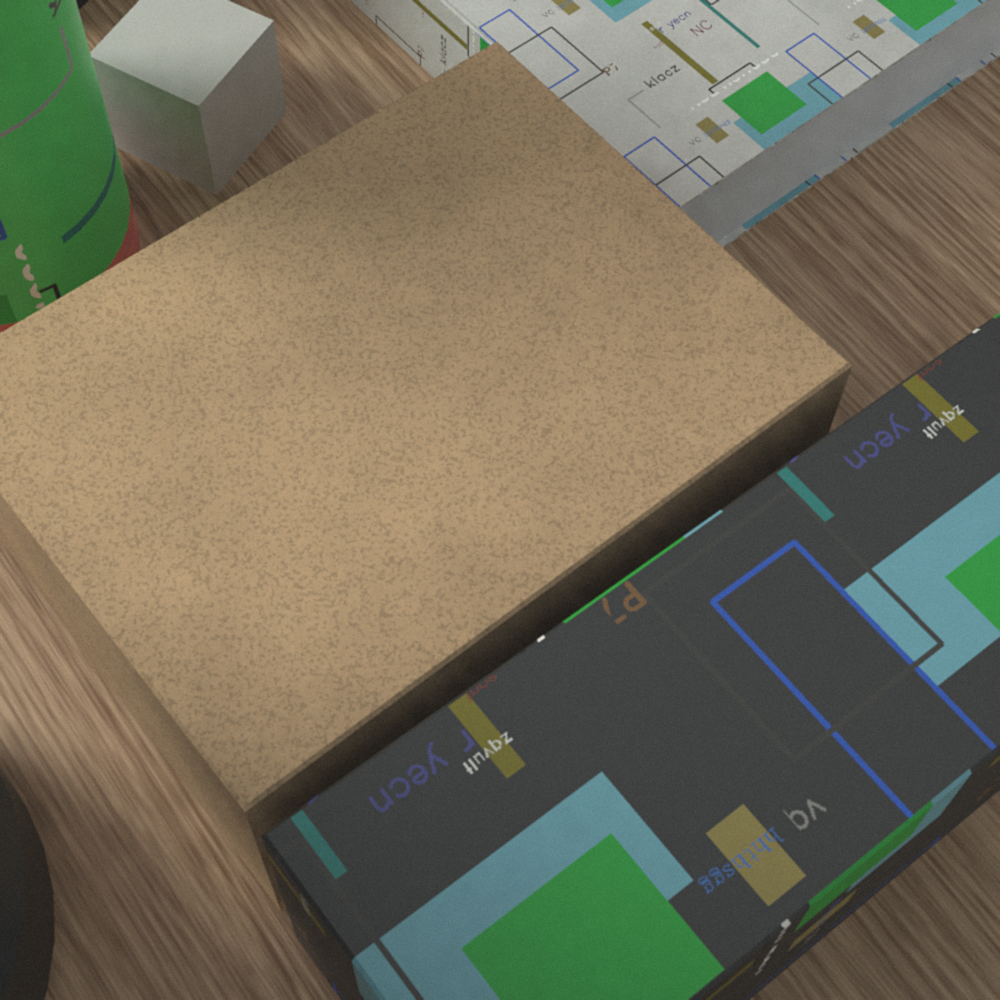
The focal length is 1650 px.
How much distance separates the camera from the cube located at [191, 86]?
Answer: approximately 42.5 centimetres
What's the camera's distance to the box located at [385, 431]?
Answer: approximately 33.7 centimetres
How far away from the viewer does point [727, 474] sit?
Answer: approximately 34.4 centimetres
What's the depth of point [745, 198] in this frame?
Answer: approximately 43.8 centimetres
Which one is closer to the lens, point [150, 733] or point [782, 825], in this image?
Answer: point [782, 825]
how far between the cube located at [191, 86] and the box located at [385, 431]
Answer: approximately 13.9 centimetres
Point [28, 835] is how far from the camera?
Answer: approximately 34.1 centimetres
